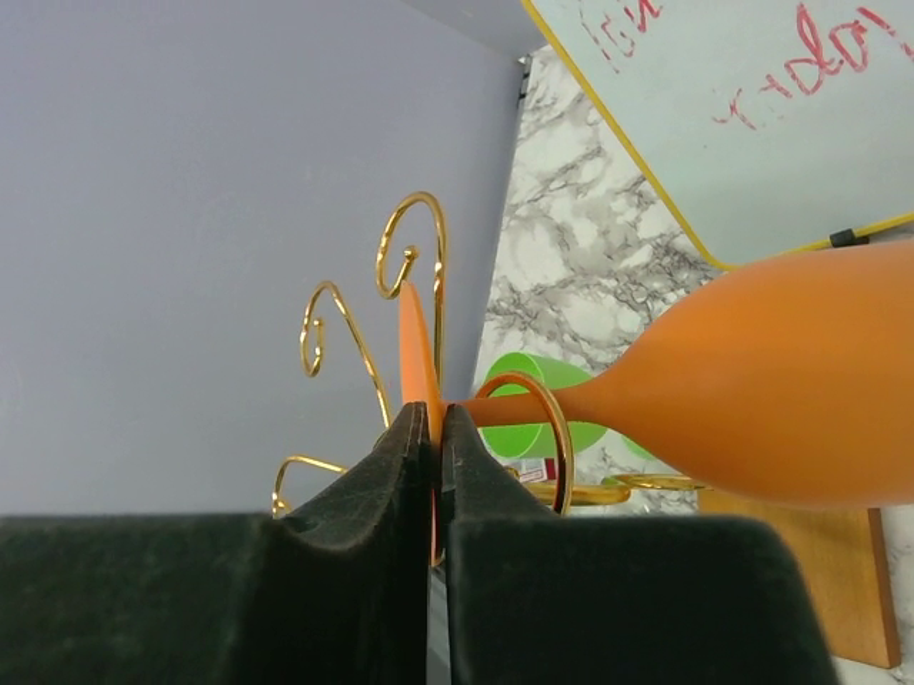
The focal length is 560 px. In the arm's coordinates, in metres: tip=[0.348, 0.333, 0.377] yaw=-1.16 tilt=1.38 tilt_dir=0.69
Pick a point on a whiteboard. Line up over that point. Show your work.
Whiteboard: pixel (763, 114)
Spot straight below the gripper: (493, 427)
Offset right in the image ≈ 0.004 m
Offset up in the image ≈ 0.227 m
Image right, in the arm's axes = (cos(yaw), sin(yaw)) = (cos(-1.16), sin(-1.16)) = (0.399, -0.917)
Image up, in the arm's axes = (-sin(yaw), cos(yaw)) = (0.917, 0.399)
Move = offset right × image right + offset up × image up = 0.004 × (0.399, -0.917) + 0.227 × (0.917, 0.399) = (0.210, 0.087) m
Goal = tip + move = (0.348, 0.333) + (0.210, 0.087) = (0.558, 0.420) m
Distance to move = √(0.210² + 0.087²) = 0.227 m
Lined up before the move (within 0.02 m)? 0.227 ≥ 0.02, so no
